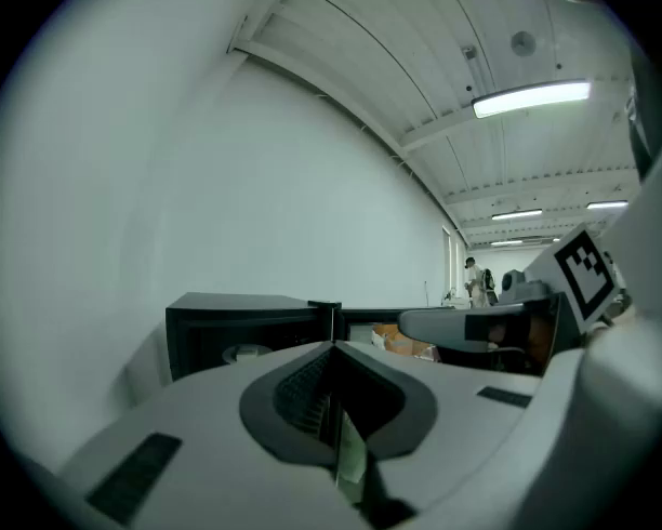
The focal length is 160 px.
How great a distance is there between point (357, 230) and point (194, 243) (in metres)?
1.023

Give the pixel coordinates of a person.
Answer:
[476,277]

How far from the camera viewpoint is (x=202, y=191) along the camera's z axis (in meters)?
0.586

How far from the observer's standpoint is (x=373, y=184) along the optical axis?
4.518 feet

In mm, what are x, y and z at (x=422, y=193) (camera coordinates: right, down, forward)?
(1336, -1055, 2084)

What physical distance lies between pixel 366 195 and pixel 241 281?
1.143 metres

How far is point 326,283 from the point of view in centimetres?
102.1

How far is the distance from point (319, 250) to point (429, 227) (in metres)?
1.980

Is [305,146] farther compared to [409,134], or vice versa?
[409,134]

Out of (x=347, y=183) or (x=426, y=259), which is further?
(x=426, y=259)

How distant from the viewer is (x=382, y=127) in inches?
51.66

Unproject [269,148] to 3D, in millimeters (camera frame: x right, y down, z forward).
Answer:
(-354, -669, 790)

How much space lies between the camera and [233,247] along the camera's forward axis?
2.259 feet

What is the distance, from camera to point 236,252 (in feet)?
2.290

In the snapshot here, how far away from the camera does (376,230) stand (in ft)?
4.470

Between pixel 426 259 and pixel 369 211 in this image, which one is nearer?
pixel 369 211

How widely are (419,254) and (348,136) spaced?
1.530 m

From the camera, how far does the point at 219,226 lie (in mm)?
643
